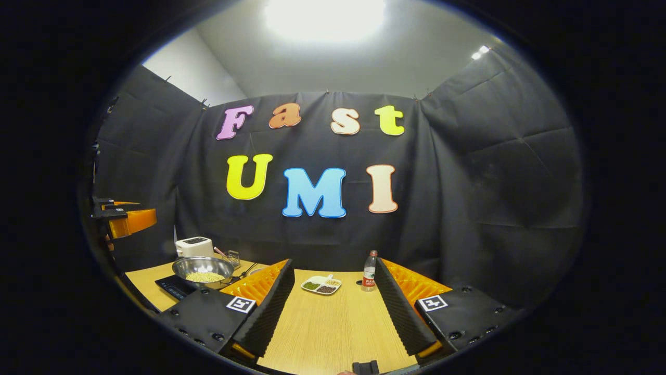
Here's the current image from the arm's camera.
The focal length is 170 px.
* **the spot at [436, 270] depth value:** 698 mm
* **line length the spot at [337, 106] to the spot at [436, 270]:** 1365 mm
* **point-to-point distance the spot at [254, 142]–the spot at [397, 213]:** 1057 mm
